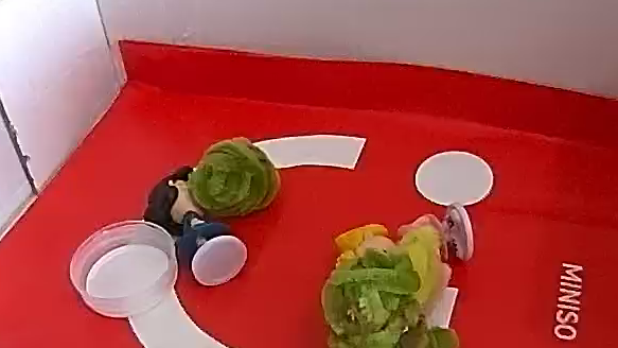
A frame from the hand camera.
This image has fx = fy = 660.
Query: Pushing the cardboard box at (611, 6) leftward: does that bring it nearer the image centre?
Result: Yes.
Query: Suppose the robot wants the cardboard box at (611, 6) to leave its view as fast as possible. Should it rotate the camera right or left?
Result: Left.
